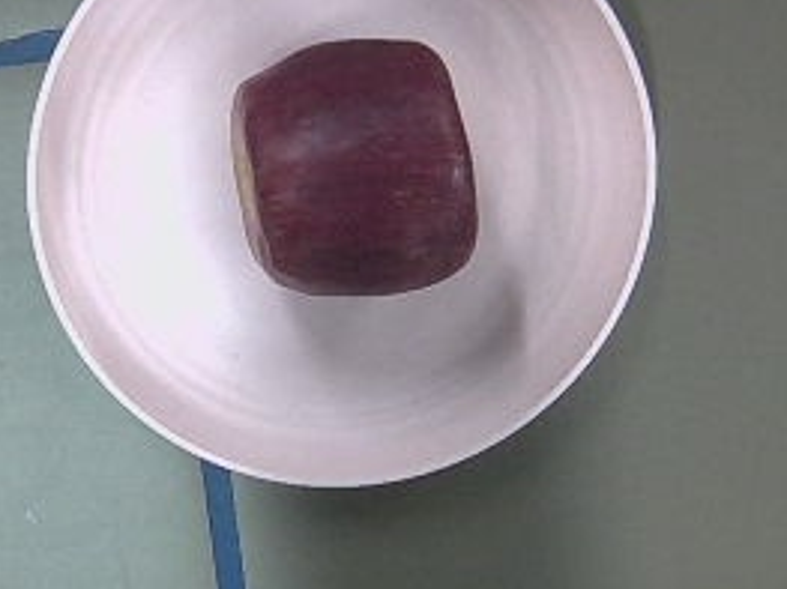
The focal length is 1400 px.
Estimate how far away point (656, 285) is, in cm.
46.8
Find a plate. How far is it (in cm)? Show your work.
Pixel: (130, 312)
Edge pixels: (28, 176), (656, 176)
Size in pixels = 656 - 28 = 628 px
Real size: about 19.3 cm
Distance = focal length * real size / size in pixels = 1400 * 19.3 / 628 = 43.0 cm
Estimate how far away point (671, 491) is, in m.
0.486
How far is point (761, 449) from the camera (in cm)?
48.3
